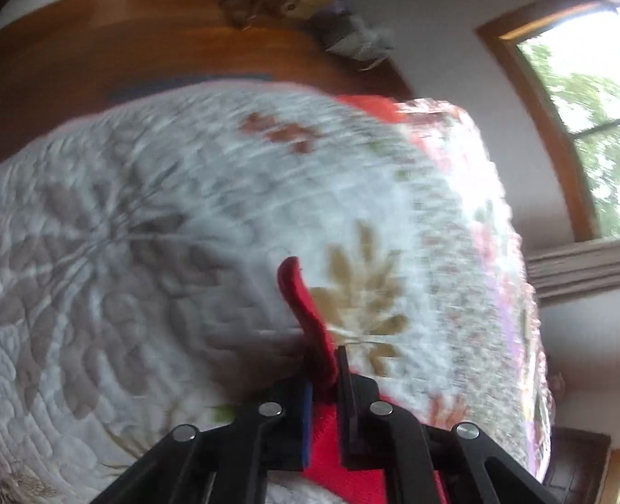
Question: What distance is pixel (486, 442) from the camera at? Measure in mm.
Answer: 51 millimetres

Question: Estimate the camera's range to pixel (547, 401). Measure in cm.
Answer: 94.3 centimetres

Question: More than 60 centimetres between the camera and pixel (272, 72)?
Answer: Yes

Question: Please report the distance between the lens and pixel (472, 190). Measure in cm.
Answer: 77.6 centimetres

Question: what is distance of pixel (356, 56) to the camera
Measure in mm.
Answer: 1545 millimetres

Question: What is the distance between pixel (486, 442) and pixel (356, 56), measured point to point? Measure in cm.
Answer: 205.3 centimetres

